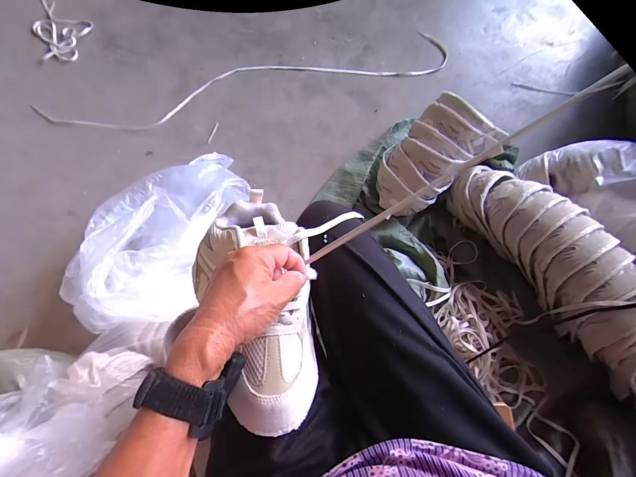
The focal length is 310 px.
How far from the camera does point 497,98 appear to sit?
903 mm

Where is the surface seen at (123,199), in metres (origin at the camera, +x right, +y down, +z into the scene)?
(-0.445, -0.089, 0.706)

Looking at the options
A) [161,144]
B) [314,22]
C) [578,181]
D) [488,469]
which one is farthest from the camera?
[314,22]

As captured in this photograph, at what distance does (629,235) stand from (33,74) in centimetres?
156.7

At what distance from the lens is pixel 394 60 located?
929 millimetres

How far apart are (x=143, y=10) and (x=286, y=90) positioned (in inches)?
21.85

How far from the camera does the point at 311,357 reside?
1.068ft

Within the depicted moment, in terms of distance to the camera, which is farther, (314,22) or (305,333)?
(314,22)

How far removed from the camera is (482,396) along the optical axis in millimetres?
300

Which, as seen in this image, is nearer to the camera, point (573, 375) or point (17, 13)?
point (573, 375)

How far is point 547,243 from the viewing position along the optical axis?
0.58 m

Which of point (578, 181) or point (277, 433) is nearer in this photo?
point (277, 433)

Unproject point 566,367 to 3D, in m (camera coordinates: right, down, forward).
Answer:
(0.536, 0.279, 0.667)

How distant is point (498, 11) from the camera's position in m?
1.00

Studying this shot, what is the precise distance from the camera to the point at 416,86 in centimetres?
91.1

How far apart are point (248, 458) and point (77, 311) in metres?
0.51

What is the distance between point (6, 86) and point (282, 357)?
3.923 feet

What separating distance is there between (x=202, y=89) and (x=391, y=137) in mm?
563

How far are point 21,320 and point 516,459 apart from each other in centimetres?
97.4

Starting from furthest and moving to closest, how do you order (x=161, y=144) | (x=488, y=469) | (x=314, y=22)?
(x=314, y=22), (x=161, y=144), (x=488, y=469)

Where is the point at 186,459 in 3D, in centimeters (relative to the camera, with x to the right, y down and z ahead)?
(-8.9, 15.0, 20.9)

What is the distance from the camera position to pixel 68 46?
36.98 inches

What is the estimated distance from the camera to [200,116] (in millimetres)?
873
